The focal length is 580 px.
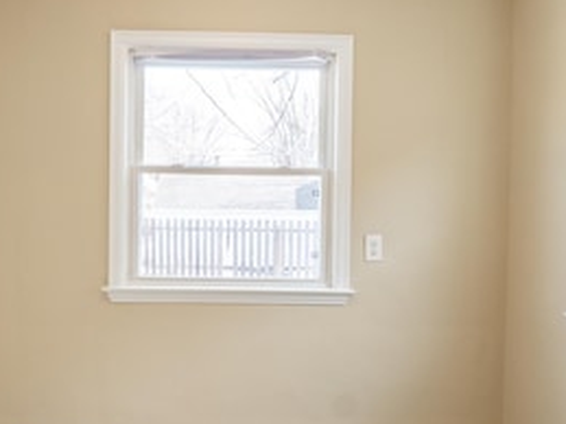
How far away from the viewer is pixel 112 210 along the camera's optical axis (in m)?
2.80

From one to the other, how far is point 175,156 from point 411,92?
3.98 feet

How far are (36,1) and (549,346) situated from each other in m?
2.85

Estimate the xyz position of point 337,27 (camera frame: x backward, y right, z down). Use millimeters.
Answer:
(-2926, 253, -908)

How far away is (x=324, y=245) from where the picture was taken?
2.98 metres

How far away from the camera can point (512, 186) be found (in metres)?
3.03

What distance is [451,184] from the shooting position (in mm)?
3024

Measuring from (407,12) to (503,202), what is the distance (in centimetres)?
106

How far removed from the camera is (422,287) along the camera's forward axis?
3.02m

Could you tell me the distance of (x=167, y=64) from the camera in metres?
2.88

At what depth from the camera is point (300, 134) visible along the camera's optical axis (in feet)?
9.74

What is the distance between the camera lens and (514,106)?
9.91 ft

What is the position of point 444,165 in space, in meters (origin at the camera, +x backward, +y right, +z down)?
(-3.02, 0.79, -0.23)

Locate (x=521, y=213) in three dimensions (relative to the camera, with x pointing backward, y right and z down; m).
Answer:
(-2.94, 1.12, 0.01)

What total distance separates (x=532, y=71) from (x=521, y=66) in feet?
0.35

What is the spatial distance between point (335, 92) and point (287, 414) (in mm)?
1618

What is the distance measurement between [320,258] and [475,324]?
0.84m

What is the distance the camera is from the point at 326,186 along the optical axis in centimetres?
297
